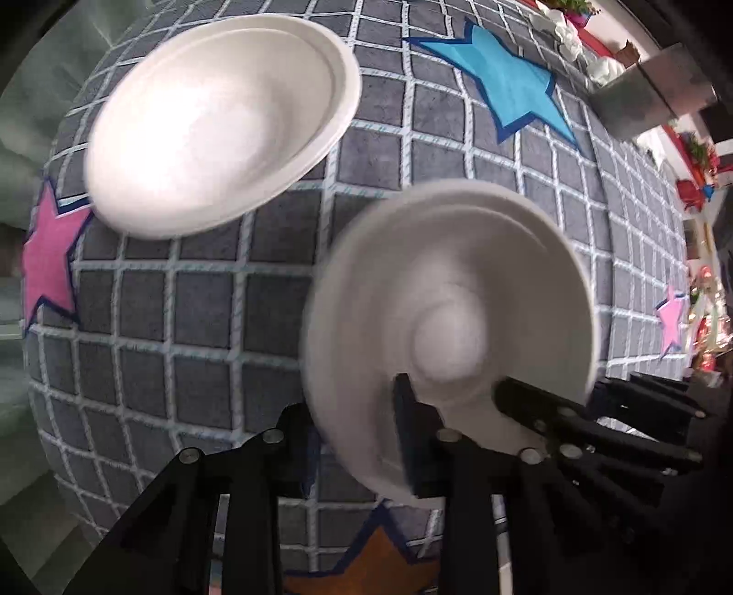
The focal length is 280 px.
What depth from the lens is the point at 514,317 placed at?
0.131 metres

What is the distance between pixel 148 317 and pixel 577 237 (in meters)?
0.265

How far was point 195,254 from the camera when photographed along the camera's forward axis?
11.5 centimetres

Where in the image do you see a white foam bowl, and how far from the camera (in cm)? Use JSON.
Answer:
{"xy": [458, 292], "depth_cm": 12.7}

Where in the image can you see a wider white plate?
(220, 118)

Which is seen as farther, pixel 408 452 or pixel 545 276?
pixel 545 276

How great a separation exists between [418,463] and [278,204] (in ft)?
0.386

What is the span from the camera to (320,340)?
99 mm

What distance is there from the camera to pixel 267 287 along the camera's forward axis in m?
0.121

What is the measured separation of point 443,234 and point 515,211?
0.126 feet

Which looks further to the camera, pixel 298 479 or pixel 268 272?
pixel 268 272

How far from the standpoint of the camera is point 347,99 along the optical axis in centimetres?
10.6

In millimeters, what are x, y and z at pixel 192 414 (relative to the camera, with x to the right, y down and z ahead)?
(-88, 55, 118)

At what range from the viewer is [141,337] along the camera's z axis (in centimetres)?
11.2

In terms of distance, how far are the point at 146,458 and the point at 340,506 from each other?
119 mm

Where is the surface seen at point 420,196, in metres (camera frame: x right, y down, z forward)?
(0.022, -0.043, 0.100)

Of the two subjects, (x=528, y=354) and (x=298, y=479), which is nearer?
(x=298, y=479)

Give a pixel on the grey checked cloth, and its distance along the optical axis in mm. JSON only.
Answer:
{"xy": [192, 321], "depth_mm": 116}

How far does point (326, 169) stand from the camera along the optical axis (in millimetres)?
123

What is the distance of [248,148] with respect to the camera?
0.380 ft
